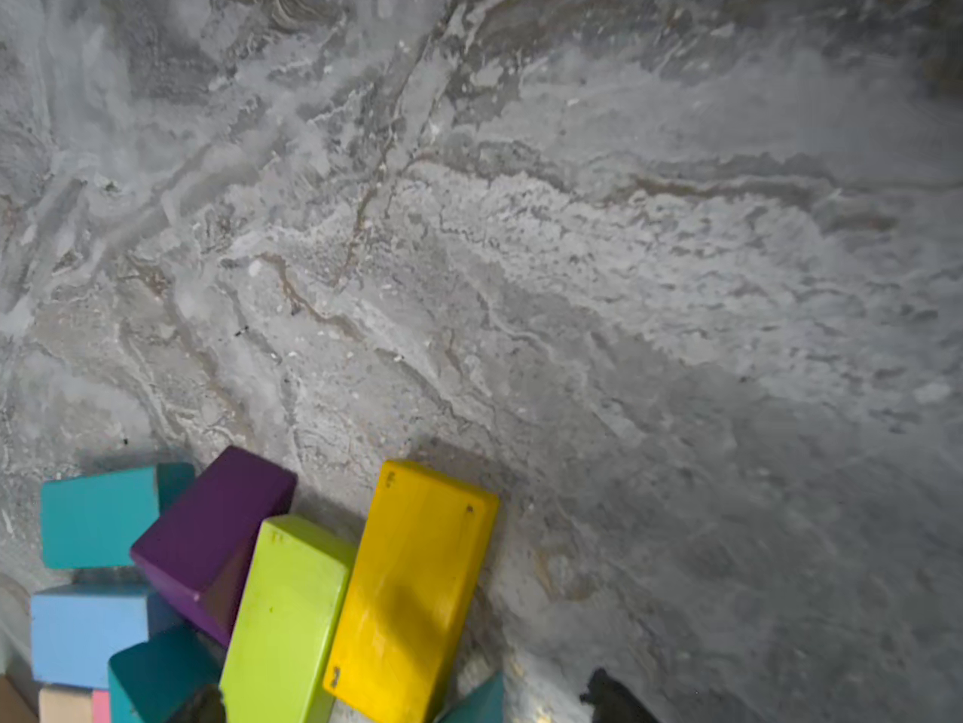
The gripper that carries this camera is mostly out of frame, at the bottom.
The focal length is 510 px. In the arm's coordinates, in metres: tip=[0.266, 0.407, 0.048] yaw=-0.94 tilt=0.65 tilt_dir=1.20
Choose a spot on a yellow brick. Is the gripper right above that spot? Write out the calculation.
Yellow brick: at (417, 594)
Where the gripper would land: (459, 661)
Offset right in the picture ≈ -0.009 m
Offset up in the picture ≈ 0.015 m
Picture right, in the arm's axes = (cos(yaw), sin(yaw)) = (cos(-0.94), sin(-0.94)) = (0.590, -0.808)
Picture up, in the arm's axes = (-sin(yaw), cos(yaw)) = (0.808, 0.590)
Move = offset right × picture right + offset up × picture up = -0.009 × (0.590, -0.808) + 0.015 × (0.808, 0.590) = (0.007, 0.016) m
New position = tip + move = (0.266, 0.407) + (0.007, 0.016) = (0.273, 0.423) m
Distance to move = √(0.007² + 0.016²) = 0.017 m
Lined up (within 0.02 m)? 0.017 < 0.02, so yes
